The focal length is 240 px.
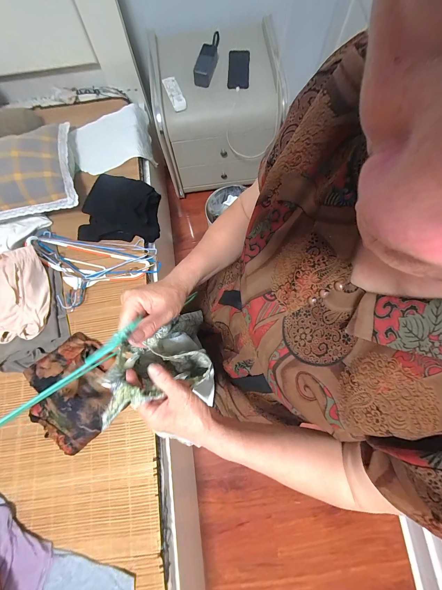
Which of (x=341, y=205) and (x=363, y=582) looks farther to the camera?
(x=363, y=582)

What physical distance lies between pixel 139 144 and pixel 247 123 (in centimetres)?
43.3

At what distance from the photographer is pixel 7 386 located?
27.00 inches

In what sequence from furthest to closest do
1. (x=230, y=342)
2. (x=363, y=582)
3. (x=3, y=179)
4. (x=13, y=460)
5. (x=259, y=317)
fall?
1. (x=363, y=582)
2. (x=3, y=179)
3. (x=13, y=460)
4. (x=230, y=342)
5. (x=259, y=317)

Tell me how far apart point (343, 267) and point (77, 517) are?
2.705ft

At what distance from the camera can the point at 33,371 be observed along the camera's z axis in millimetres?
645

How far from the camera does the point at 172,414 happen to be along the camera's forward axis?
0.310 m

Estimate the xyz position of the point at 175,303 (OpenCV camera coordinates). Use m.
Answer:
(-0.060, 0.011, 0.320)

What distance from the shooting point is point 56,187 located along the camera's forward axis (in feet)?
2.365

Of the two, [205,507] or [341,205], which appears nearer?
[341,205]

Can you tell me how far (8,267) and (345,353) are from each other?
848 millimetres

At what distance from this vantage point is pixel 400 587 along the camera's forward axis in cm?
87.1

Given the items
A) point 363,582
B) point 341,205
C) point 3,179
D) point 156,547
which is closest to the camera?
point 341,205

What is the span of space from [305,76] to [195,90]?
0.563 meters

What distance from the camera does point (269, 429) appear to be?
0.343 metres

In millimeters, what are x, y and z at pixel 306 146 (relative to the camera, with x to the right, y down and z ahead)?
(85, -146, 239)

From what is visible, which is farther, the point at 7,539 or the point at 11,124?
the point at 11,124

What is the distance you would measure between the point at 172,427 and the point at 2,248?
84.3cm

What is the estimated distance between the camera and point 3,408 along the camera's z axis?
0.667 meters

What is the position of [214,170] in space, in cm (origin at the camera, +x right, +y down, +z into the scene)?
(-2.8, -56.7, 110.6)

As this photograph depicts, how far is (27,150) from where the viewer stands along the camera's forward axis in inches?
29.45

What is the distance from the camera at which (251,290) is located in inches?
12.77

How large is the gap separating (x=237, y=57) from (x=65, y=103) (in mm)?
688
